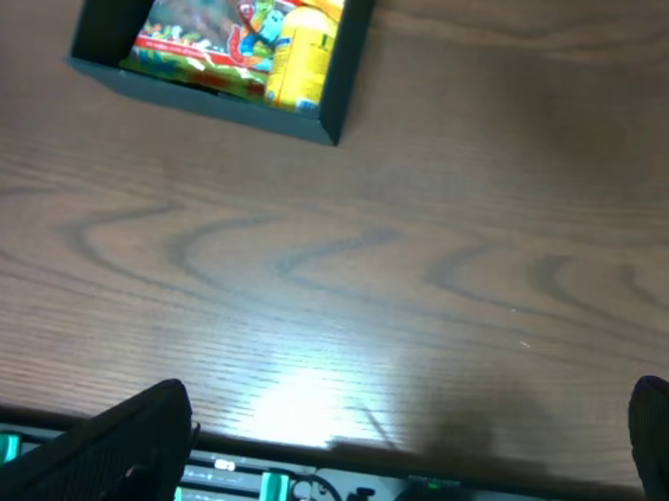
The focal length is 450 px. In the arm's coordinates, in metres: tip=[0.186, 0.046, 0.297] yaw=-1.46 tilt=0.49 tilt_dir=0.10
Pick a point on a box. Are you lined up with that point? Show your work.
Box: pixel (110, 20)
Spot straight below the gripper: (403, 308)
Gap right in the image ≈ -0.247 m
Gap up in the image ≈ 0.243 m
Image right, in the arm's axes = (cos(yaw), sin(yaw)) = (cos(-1.46), sin(-1.46)) = (0.111, -0.994)
Image up, in the arm's axes = (-sin(yaw), cos(yaw)) = (0.994, 0.111)
Move = gap right × image right + gap up × image up = -0.247 × (0.111, -0.994) + 0.243 × (0.994, 0.111) = (0.214, 0.272) m
Target = tip + move = (0.186, 0.046) + (0.214, 0.272) = (0.400, 0.318) m
Length of the move = √(0.214² + 0.272²) = 0.346 m
Lined up (within 0.02 m)? 0.346 ≥ 0.02, so no
